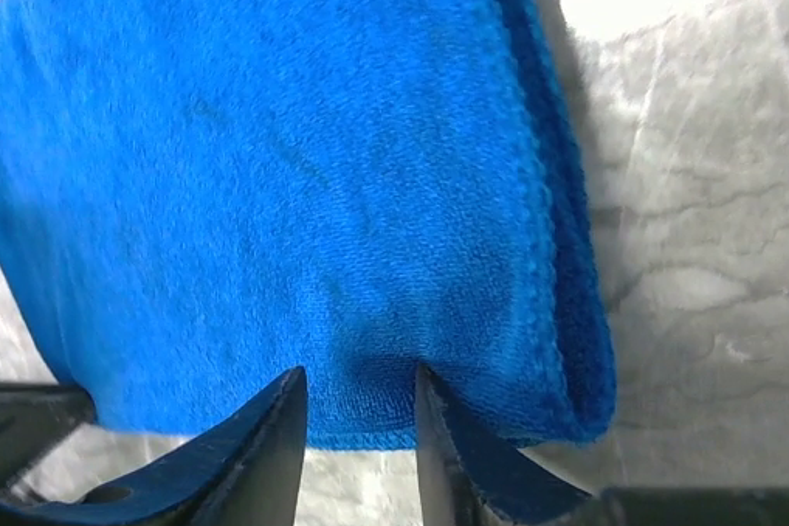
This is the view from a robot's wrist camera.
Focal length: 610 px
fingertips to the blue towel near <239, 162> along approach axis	5 centimetres
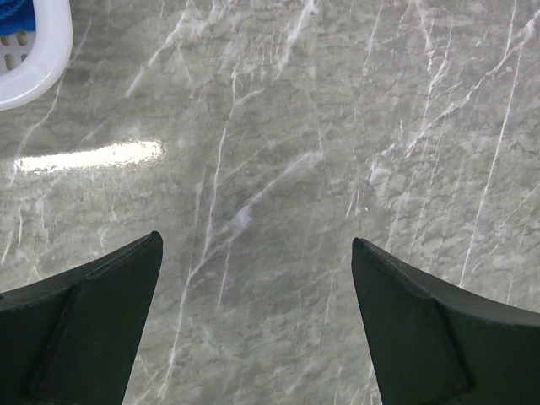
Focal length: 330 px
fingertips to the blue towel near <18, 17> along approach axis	14 centimetres
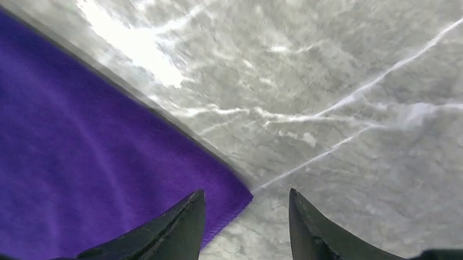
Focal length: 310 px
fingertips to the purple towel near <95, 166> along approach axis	3 centimetres
